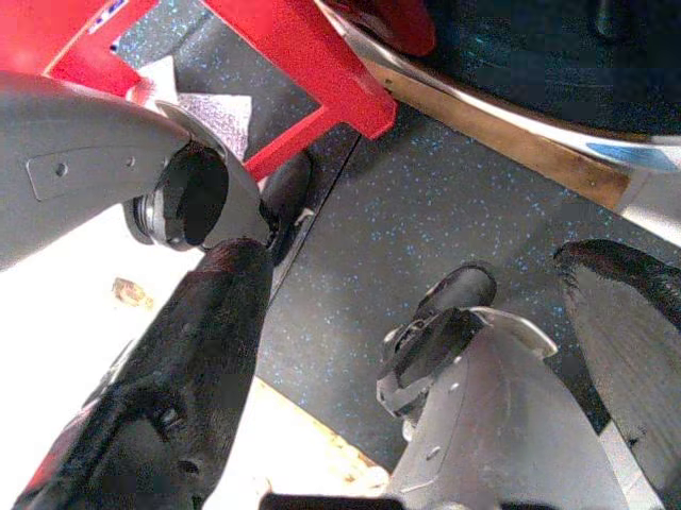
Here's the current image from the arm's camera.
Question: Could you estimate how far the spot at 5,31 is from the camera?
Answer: Around 0.230 m.

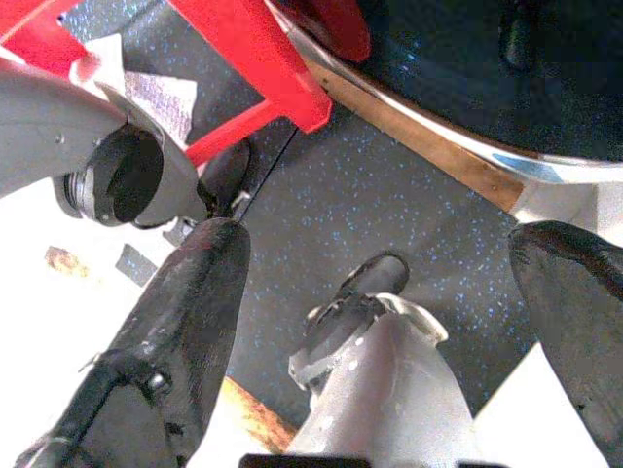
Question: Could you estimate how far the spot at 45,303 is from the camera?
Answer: Around 0.724 m.

